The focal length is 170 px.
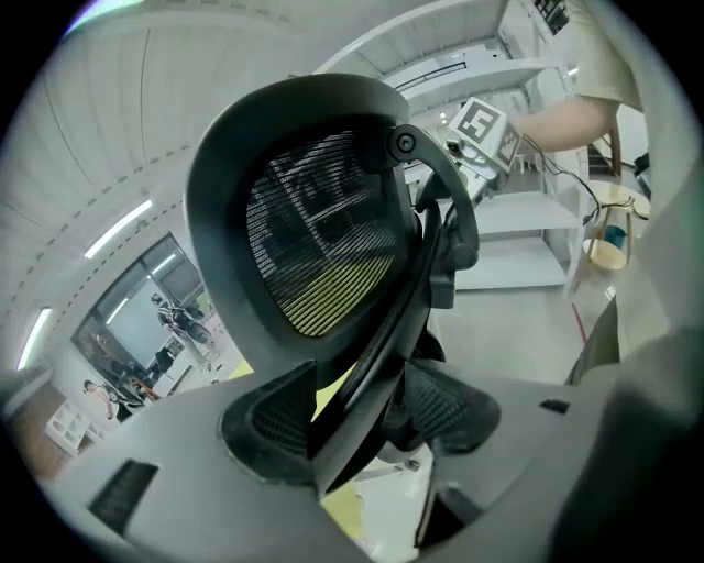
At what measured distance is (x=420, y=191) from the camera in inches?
10.96

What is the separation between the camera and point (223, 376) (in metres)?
1.77

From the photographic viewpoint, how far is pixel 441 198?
0.27 m
